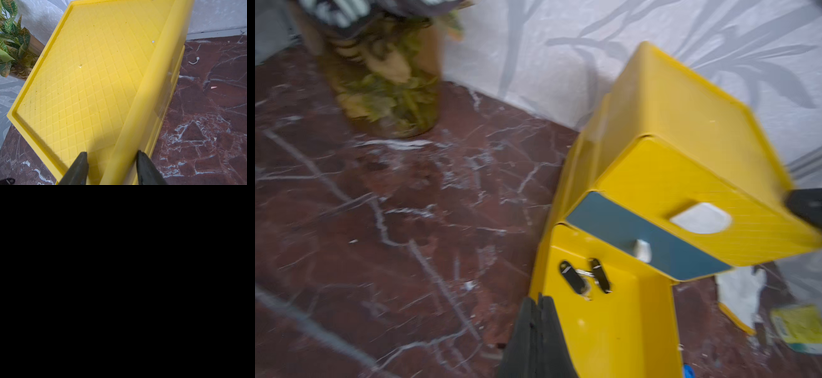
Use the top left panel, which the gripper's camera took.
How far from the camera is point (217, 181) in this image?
233 millimetres

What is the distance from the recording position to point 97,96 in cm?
11.6

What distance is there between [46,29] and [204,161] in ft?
2.186

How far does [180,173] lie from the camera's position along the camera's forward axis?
25.1 centimetres

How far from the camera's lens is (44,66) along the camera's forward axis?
17.2 centimetres

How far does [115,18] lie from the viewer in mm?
145

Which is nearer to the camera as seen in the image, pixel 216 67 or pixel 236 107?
pixel 236 107

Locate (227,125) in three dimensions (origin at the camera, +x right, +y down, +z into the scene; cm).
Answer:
(21.4, 6.4, 25.5)

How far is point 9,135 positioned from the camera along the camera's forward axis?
464mm

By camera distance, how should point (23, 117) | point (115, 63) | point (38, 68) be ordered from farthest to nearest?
point (38, 68), point (23, 117), point (115, 63)

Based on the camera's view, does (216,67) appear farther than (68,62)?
Yes

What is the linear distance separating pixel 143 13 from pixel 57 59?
5.35 inches

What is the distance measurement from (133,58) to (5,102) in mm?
736

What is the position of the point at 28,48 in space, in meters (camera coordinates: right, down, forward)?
(-0.316, -0.137, 0.341)

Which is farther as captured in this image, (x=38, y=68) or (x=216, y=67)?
(x=216, y=67)

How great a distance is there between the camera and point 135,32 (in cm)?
12.5

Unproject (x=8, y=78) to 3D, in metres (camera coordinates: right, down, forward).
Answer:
(-0.594, -0.068, 0.514)

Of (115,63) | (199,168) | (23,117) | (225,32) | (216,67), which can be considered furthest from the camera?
(225,32)

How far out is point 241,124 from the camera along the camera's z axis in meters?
0.249

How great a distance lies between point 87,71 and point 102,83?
2.9 centimetres

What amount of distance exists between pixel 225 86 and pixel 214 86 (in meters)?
0.019

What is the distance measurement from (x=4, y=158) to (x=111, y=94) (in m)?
0.661

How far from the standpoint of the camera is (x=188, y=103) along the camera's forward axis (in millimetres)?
290
